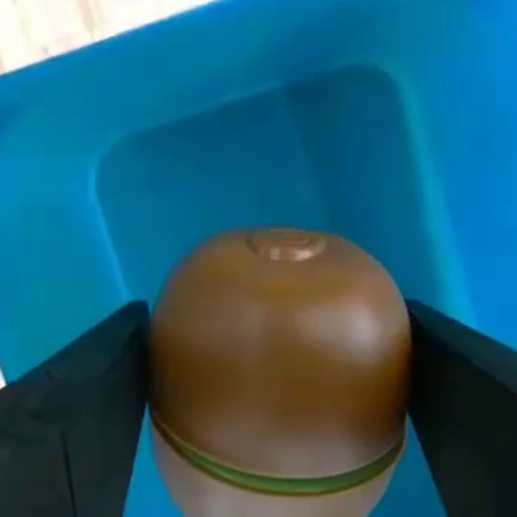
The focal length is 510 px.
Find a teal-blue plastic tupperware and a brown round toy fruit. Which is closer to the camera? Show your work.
Teal-blue plastic tupperware: pixel (330, 103), depth ≈ 16.1 cm
Brown round toy fruit: pixel (280, 330), depth ≈ 8.0 cm
Depths: 8.0 < 16.1
Closer to the camera: brown round toy fruit
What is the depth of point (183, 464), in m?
0.087
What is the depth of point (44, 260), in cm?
13.8
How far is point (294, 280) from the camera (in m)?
0.084
